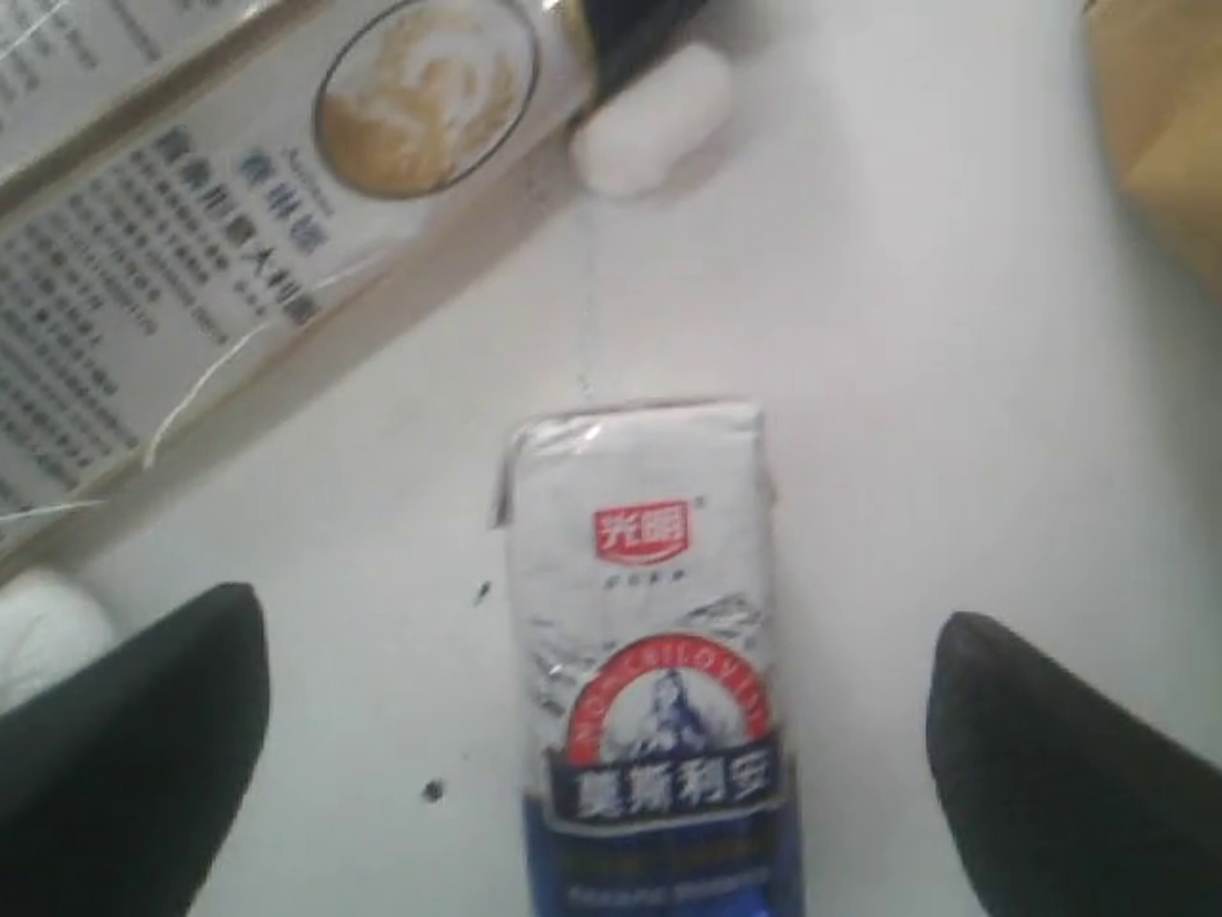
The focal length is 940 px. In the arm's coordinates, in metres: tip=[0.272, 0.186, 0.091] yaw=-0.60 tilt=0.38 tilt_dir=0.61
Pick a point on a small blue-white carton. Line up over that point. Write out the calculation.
Small blue-white carton: pixel (650, 652)
Where the gripper would land: (571, 611)
Gap right in the image ~ 0.013 m
Gap up in the image ~ -0.007 m
Image right, in the arm's axes = (cos(yaw), sin(yaw)) = (cos(-0.60), sin(-0.60)) = (0.825, -0.565)
Image up, in the arm's axes = (-sin(yaw), cos(yaw)) = (0.565, 0.825)
Move = gap right * image right + gap up * image up = 0.013 * (0.825, -0.565) + (-0.007) * (0.565, 0.825) = (0.007, -0.013) m
Target = tip + move = (0.272, 0.186) + (0.007, -0.013) = (0.279, 0.173) m
Length of the move = sqrt(0.007**2 + (-0.013)**2) = 0.015 m
Already lined up (within 0.02 m)? 0.015 < 0.02, so yes
